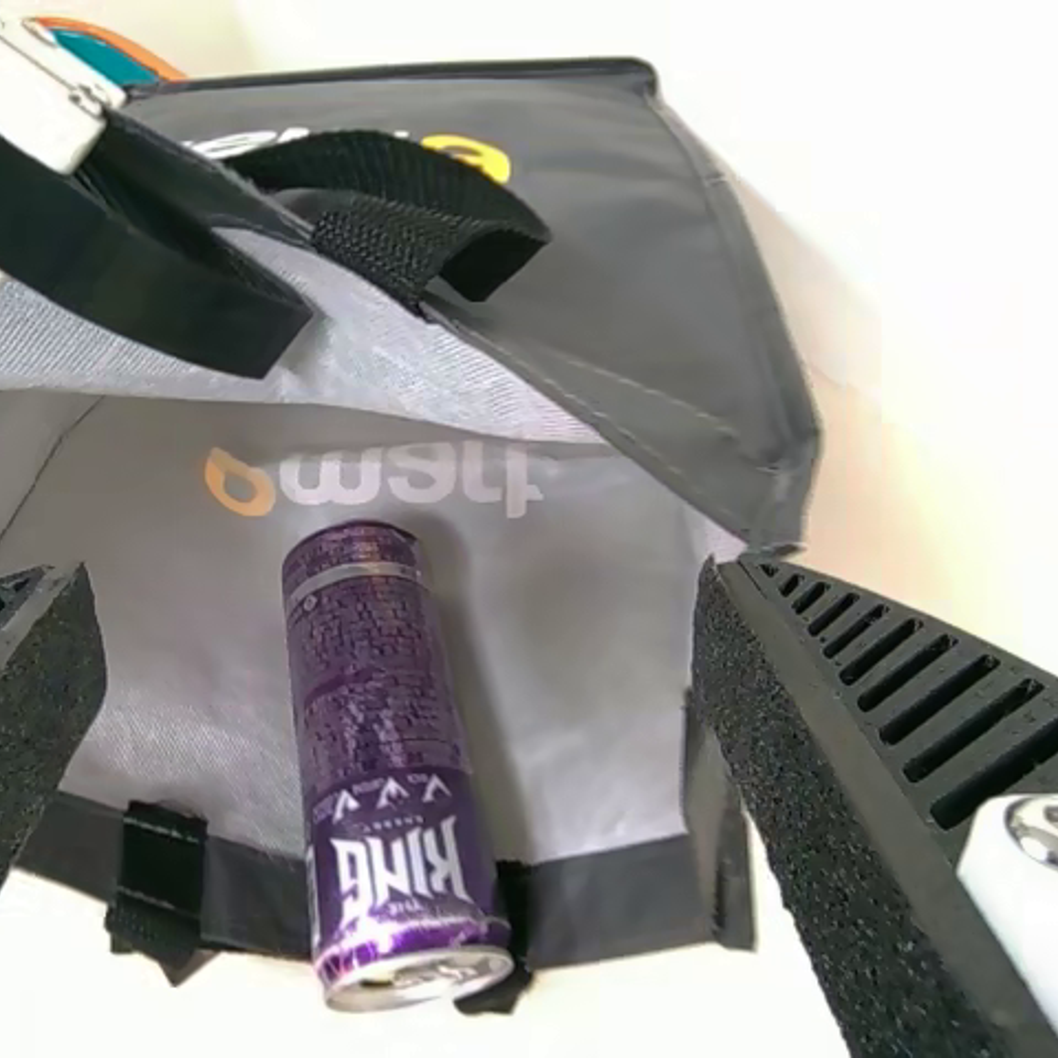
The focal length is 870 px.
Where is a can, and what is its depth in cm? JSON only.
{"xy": [402, 871], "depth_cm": 23.5}
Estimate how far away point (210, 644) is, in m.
0.317
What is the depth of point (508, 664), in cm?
32.0
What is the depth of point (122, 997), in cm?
34.0
